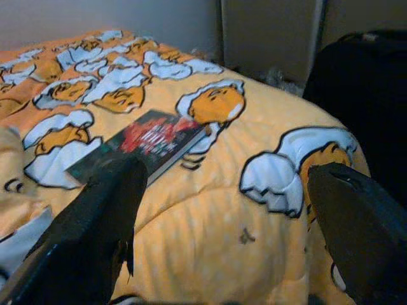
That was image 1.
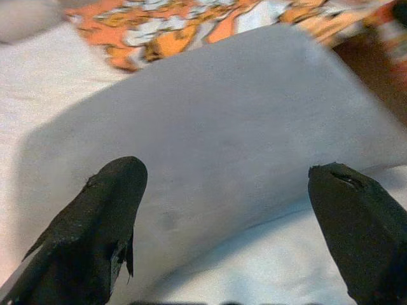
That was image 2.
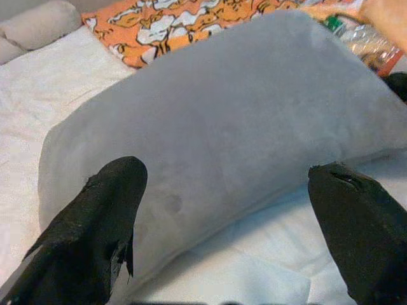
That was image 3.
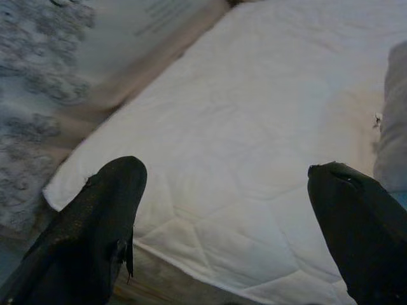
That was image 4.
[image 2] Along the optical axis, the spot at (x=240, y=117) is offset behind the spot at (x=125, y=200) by 146 mm.
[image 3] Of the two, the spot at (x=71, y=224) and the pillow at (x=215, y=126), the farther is the pillow at (x=215, y=126).
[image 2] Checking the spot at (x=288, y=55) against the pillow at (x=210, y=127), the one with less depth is the pillow at (x=210, y=127).
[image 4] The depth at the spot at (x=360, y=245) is 70 mm.
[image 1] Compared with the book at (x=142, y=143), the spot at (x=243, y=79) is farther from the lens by 161 mm.
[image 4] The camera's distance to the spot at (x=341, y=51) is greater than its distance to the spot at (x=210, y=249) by 231 mm.
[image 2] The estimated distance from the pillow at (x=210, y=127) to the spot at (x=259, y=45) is 115 mm.
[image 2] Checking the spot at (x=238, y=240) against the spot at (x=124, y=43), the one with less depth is the spot at (x=238, y=240).
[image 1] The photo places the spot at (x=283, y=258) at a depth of 383 mm.
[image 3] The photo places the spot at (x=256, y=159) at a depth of 222 mm.
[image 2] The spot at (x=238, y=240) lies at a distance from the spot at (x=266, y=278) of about 46 mm.
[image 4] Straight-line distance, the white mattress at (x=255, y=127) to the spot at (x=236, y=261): 233 mm.
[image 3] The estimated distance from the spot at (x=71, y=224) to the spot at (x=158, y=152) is 162 mm.
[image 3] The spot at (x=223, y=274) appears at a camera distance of 269 mm.
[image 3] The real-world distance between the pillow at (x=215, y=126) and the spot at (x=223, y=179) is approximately 46 mm.
